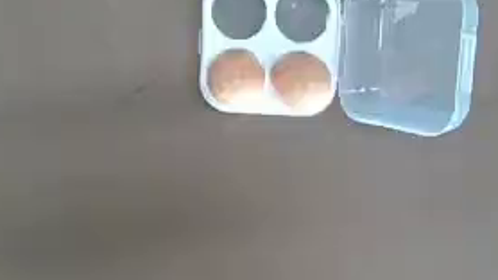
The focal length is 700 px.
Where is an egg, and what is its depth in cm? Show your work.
Position in the image: (303, 81)
Edges: (280, 60), (325, 105)
Apparent size = √((325 - 280)² + (105 - 60)²) = 64 px
Real size ≈ 4.7 cm
Depth = focal length · real size / apparent size = 700 · 4.7 / 64 = 51.4 cm
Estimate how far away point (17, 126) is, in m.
0.55
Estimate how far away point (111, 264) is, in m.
0.56
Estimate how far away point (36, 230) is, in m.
0.56
